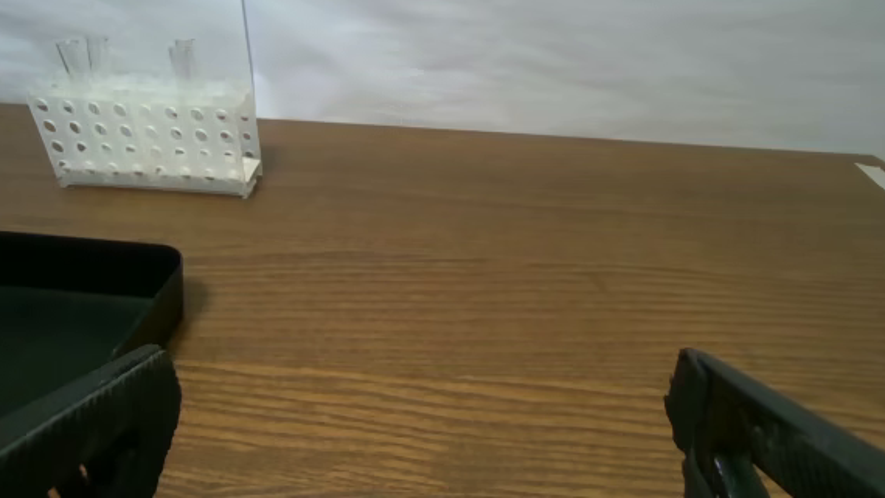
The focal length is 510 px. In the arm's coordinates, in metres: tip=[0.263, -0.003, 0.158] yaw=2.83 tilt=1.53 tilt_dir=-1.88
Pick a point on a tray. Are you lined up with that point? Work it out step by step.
Tray: at (45, 303)
Where the gripper would land, going straight down: below the picture
Error right in the picture ≈ -0.247 m
Error up in the picture ≈ 0.187 m
Picture right, in the arm's axes = (cos(yaw), sin(yaw)) = (cos(2.83), sin(2.83)) = (-0.952, 0.307)
Picture up, in the arm's axes = (-sin(yaw), cos(yaw)) = (-0.307, -0.952)
Move = error right × picture right + error up × picture up = -0.247 × (-0.952, 0.307) + 0.187 × (-0.307, -0.952) = (0.178, -0.254) m
Target = tip + move = (0.263, -0.003) + (0.178, -0.254) = (0.441, -0.257) m
Distance to move = √(0.178² + (-0.254)²) = 0.310 m
Lined up (within 0.02 m)? 0.310 ≥ 0.02, so no
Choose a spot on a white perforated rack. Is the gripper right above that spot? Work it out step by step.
White perforated rack: at (138, 131)
Where the gripper would land, going straight down: below the picture
Error right in the picture ≈ -0.247 m
Error up in the picture ≈ 0.342 m
Picture right, in the arm's axes = (cos(yaw), sin(yaw)) = (cos(2.83), sin(2.83)) = (-0.952, 0.307)
Picture up, in the arm's axes = (-sin(yaw), cos(yaw)) = (-0.307, -0.952)
Move = error right × picture right + error up × picture up = -0.247 × (-0.952, 0.307) + 0.342 × (-0.307, -0.952) = (0.130, -0.401) m
Target = tip + move = (0.263, -0.003) + (0.130, -0.401) = (0.393, -0.404) m
Distance to move = √(0.130² + (-0.401)²) = 0.422 m
Lined up (within 0.02 m)? 0.422 ≥ 0.02, so no
